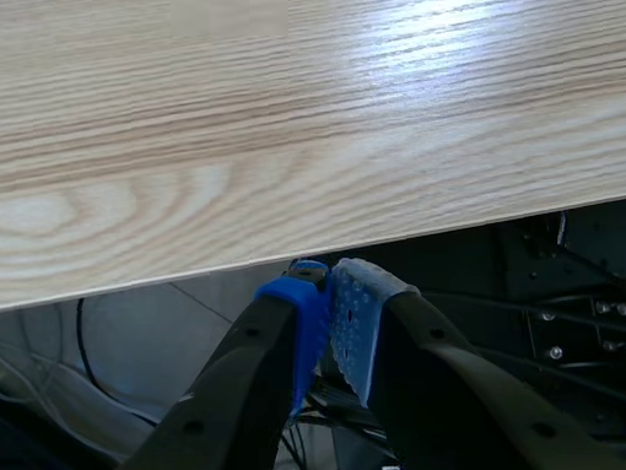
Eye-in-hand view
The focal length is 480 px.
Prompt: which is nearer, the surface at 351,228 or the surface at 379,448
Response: the surface at 351,228

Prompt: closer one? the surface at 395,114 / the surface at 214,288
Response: the surface at 395,114

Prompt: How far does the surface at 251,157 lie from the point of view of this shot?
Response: 16.2 cm

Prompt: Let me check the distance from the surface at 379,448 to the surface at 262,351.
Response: 31.3 cm

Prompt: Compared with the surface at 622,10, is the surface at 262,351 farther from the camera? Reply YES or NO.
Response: NO

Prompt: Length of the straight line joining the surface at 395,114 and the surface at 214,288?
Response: 74.9 cm

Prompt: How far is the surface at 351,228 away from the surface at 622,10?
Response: 12.3 cm

